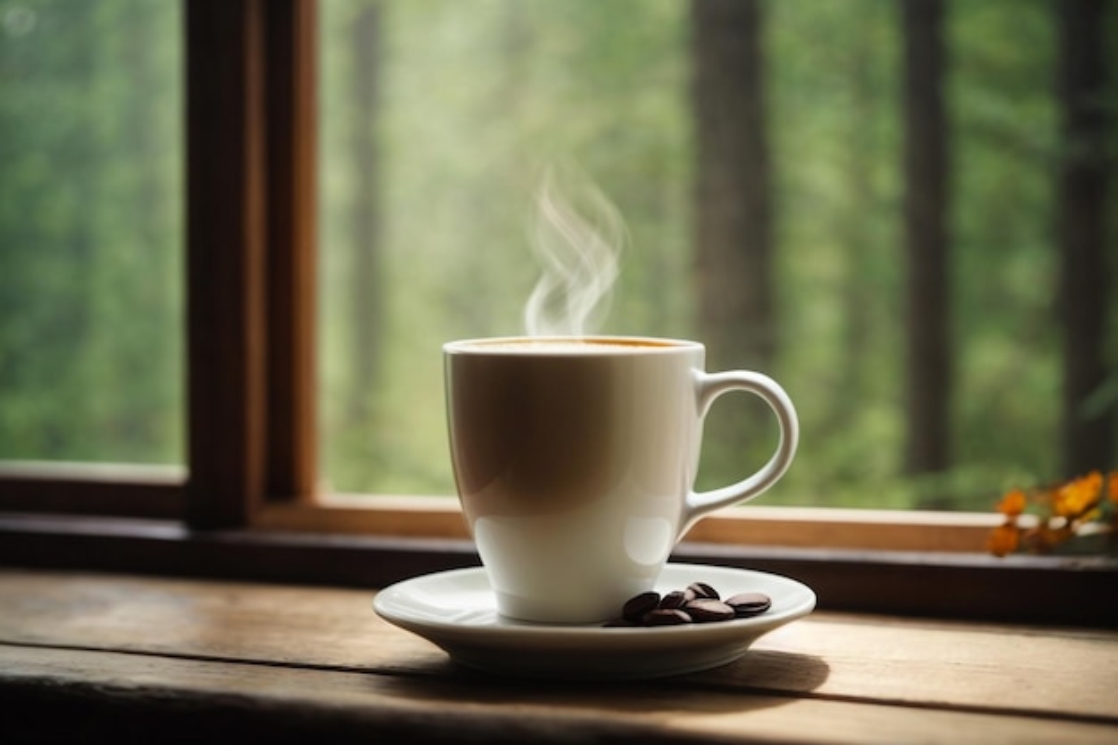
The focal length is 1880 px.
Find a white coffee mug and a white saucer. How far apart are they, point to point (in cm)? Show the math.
White coffee mug: pixel (586, 465), depth ≈ 60.0 cm
White saucer: pixel (584, 647), depth ≈ 58.4 cm
Gap across the image ≈ 5.6 cm
Depth gap = 60.0 − 58.4 = 1.6 cm
Straight-line distance = √(gap across the image² + depth gap²) = √(5.6² + 1.6²) = 5.8 cm
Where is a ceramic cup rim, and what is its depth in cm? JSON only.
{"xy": [570, 345], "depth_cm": 65.8}
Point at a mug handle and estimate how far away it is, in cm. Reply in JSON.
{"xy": [774, 463], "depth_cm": 63.3}
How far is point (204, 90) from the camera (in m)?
0.804
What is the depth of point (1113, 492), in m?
0.715
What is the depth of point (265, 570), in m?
0.792
